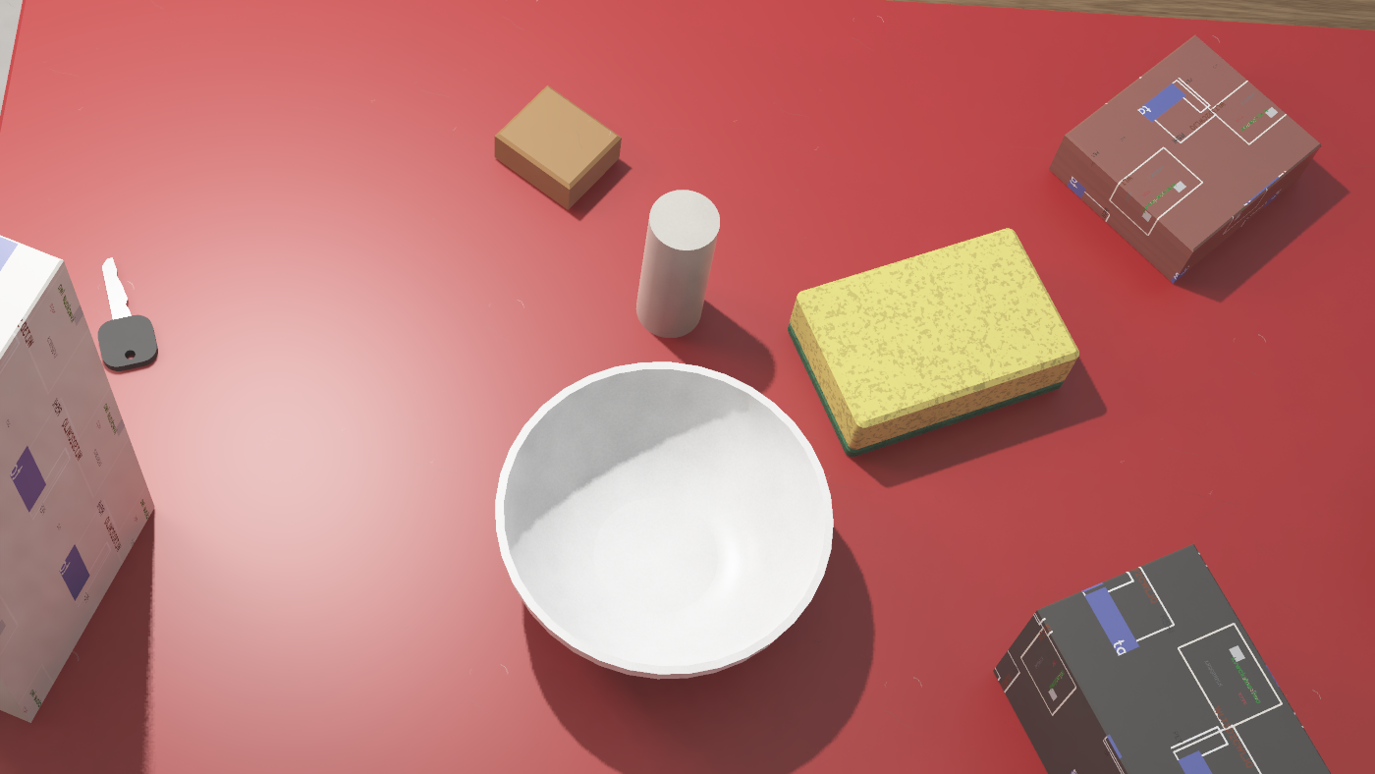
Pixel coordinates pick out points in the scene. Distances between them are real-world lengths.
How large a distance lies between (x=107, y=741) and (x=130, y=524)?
3.09 inches

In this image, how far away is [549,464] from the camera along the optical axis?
2.397 feet

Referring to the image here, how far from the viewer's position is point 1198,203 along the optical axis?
2.646 ft

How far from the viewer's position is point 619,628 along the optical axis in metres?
0.722

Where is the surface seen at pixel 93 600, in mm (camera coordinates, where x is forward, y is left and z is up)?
(704, 215, -77)

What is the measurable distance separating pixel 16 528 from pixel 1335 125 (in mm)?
584

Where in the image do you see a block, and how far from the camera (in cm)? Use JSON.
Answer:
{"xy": [557, 147], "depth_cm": 80.0}

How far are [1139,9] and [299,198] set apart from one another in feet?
2.177

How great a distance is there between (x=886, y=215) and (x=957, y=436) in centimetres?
10.5

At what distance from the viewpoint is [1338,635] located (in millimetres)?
754

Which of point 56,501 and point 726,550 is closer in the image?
point 56,501

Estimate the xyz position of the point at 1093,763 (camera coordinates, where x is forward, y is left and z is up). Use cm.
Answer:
(67.4, -14.1, -13.1)

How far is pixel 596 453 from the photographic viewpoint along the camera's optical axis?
743 millimetres

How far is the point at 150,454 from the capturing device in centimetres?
74.1

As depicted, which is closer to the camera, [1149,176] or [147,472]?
[147,472]

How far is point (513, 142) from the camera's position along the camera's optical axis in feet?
2.620

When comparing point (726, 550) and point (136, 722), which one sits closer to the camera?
point (136, 722)

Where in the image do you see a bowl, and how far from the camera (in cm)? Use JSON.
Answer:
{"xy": [663, 520], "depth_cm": 74.4}

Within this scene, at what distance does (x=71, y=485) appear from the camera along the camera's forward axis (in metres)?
0.641
